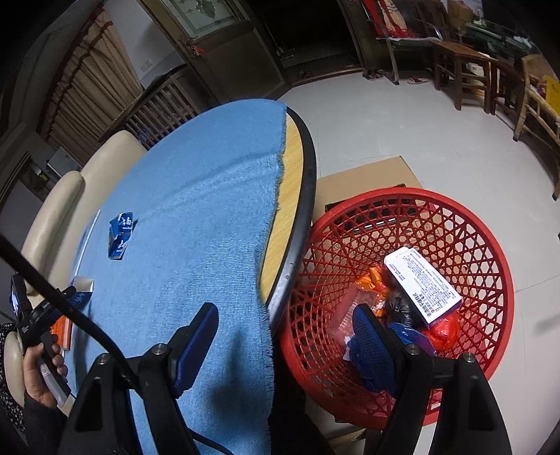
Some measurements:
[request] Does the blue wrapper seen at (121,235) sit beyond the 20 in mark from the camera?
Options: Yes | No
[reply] No
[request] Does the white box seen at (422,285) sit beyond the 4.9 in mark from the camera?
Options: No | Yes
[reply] Yes
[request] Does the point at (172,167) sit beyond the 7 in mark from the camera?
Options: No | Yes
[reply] Yes
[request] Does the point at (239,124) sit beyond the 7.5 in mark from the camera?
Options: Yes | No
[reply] Yes
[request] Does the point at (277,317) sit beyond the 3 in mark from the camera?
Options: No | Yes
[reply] Yes
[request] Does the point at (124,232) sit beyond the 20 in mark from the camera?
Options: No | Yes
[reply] No
